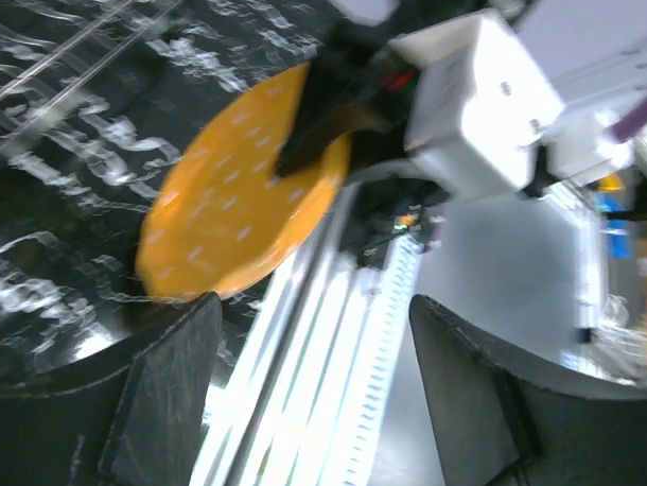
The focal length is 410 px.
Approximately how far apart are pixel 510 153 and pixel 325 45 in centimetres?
14.3

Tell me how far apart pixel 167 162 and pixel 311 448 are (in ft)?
1.03

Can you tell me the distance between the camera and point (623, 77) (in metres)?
0.36

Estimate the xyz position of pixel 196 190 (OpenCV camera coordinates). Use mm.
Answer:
(-102, -42, 333)

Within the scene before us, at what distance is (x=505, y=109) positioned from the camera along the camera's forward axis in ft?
0.43

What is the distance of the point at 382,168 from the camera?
24.0cm

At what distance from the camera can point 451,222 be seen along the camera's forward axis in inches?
24.30

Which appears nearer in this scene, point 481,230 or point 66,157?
point 66,157

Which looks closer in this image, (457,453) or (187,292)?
(457,453)

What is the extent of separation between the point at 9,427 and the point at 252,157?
26.6 cm

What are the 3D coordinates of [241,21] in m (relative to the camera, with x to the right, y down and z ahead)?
(-0.103, -0.278, 0.521)

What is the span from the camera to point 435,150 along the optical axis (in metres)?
0.14

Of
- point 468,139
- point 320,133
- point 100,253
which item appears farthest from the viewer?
point 100,253

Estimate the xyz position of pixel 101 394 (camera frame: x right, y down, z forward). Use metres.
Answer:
(-0.037, 0.025, 0.068)

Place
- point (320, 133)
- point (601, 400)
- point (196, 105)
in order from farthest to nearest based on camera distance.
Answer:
point (196, 105), point (320, 133), point (601, 400)

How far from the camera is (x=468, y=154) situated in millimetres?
134

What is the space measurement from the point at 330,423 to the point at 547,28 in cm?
62.5

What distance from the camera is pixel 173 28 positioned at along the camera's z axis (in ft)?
1.52

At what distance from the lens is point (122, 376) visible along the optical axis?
0.08 m

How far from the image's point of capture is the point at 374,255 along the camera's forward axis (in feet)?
1.66

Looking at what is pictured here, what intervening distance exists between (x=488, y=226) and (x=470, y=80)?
58.1 cm

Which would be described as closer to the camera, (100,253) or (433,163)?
(433,163)

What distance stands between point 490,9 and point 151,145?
32.6cm
